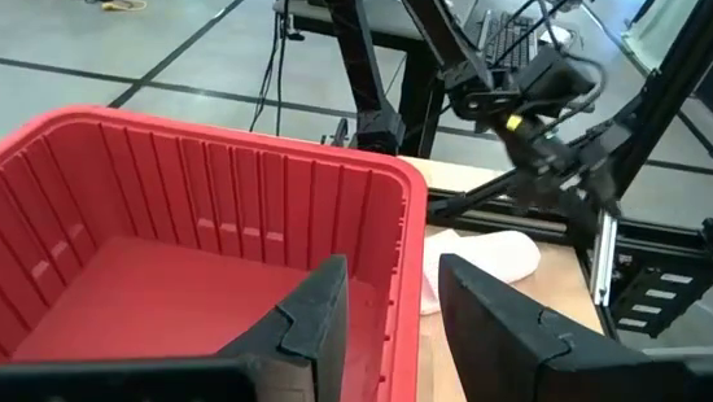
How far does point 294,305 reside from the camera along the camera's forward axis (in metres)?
0.075

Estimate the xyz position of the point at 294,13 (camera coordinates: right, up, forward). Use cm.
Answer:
(-15.7, 47.7, 105.6)

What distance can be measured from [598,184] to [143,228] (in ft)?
1.995

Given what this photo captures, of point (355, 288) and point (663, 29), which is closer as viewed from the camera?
point (355, 288)

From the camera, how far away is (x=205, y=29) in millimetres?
3551

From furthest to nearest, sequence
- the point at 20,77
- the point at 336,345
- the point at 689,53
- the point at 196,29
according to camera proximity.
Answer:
1. the point at 196,29
2. the point at 20,77
3. the point at 689,53
4. the point at 336,345

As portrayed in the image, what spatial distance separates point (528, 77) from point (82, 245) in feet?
2.003

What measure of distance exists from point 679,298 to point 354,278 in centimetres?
57.5

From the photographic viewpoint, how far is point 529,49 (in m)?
1.082

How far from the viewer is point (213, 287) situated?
0.550 m

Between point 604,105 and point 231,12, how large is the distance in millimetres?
3335

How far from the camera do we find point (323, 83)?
3.004 meters

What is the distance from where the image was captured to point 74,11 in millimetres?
3580

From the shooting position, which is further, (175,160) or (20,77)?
(20,77)

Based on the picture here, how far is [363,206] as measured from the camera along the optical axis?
49.2 centimetres

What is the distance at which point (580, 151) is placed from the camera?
0.512 meters

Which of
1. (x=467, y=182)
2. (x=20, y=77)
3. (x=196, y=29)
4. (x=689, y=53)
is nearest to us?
(x=689, y=53)

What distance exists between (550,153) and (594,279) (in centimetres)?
22.4

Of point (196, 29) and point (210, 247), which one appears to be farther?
point (196, 29)

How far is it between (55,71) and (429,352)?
10.778 ft

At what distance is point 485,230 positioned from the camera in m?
0.689

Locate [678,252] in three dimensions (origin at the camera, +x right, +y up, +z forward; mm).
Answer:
(519, -83, 673)

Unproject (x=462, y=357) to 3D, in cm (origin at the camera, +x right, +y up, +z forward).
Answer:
(2.2, -3.3, 9.0)
